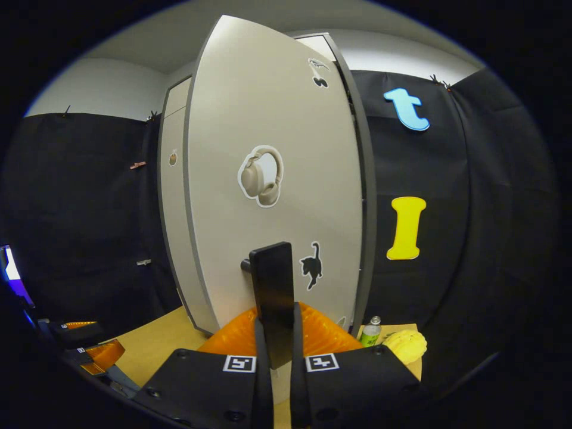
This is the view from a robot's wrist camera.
Q1. Which sits closer to the camera, the spot at pixel (242, 307) or the spot at pixel (284, 144), in this frame?
A1. Going with the spot at pixel (242, 307).

Q2. Let me check the distance from the spot at pixel (379, 229) to the small green bottle at pixel (370, 332). (Unit: mm)
A2. The distance is about 389mm.

Q3. Find the distance between the spot at pixel (242, 307) and the spot at pixel (397, 221). (Unit: mm)
A3. Straight line: 635mm.

Q4. Assess if the spot at pixel (398, 168) is at a larger distance from the camera than the small green bottle at pixel (370, 332). True or false?
A4. true

Q5. i need the depth for the spot at pixel (409, 137)
(Unit: mm)
A5. 541mm or so.

Q6. Compute the depth of the spot at pixel (372, 114) in camera coordinates. (Unit: mm)
A6. Approximately 568mm.

Q7. what is distance of the spot at pixel (397, 221) to the camera
(Unit: mm)
A7. It's 592mm away.

